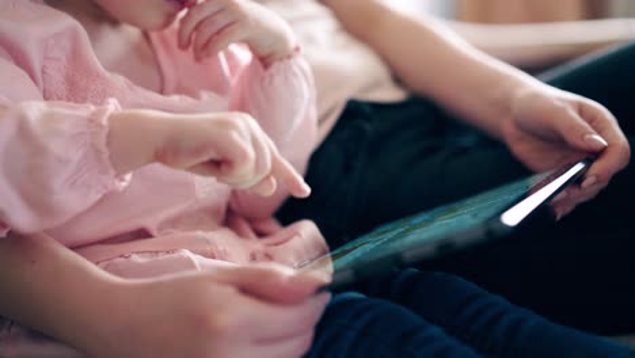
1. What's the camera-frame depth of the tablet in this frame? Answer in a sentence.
The tablet lies at roughly 0.801 m from the camera.
